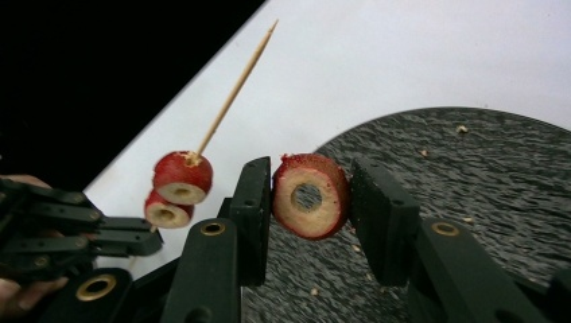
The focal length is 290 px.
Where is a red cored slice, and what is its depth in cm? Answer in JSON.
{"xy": [183, 168], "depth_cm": 15.3}
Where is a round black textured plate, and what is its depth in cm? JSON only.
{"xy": [486, 179], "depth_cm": 16.1}
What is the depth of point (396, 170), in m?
0.19
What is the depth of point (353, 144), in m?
0.21
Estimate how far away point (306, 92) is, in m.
0.30
